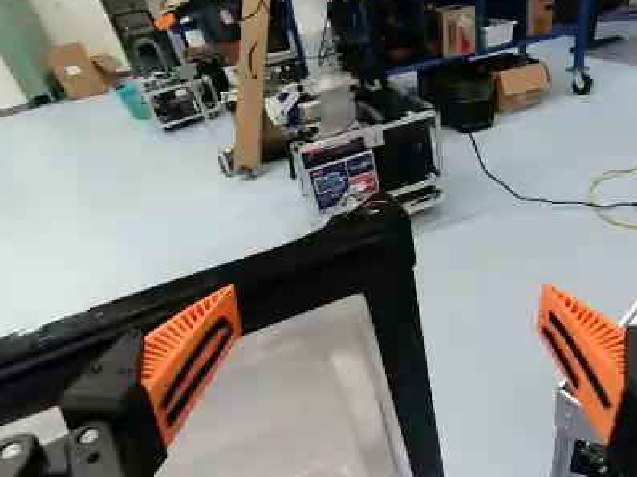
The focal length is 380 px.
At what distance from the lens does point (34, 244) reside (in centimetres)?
222.2

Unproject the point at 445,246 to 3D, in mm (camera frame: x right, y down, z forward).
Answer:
(486, 32, 1410)

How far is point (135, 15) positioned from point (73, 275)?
5.947 metres

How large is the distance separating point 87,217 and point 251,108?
108.7 cm

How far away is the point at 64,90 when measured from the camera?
239.03 inches

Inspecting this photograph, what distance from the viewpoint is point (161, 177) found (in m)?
2.631

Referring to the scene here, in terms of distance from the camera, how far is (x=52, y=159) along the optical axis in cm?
350.4

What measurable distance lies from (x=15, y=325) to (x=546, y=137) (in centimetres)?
251.7

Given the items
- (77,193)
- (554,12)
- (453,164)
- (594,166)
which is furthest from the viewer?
(77,193)

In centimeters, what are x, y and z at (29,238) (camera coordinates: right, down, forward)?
(-149.4, -1.1, 230.2)

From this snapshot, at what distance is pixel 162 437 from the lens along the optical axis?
5.42 inches

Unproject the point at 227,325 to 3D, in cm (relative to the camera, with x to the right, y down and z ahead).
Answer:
(-4.0, 3.9, 18.6)

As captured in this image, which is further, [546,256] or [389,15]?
[389,15]

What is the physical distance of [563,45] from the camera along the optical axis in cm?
317.1

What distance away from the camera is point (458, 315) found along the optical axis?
3.761ft

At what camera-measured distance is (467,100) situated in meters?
2.064

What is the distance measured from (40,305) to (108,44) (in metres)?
6.022

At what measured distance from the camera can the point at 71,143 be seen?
3826 millimetres

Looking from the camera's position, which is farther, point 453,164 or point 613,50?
point 613,50

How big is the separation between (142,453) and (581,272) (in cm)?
136.1

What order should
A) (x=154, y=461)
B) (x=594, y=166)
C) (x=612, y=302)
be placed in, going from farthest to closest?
(x=594, y=166) > (x=612, y=302) > (x=154, y=461)

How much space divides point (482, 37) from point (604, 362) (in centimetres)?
247.7

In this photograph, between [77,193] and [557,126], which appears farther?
[77,193]
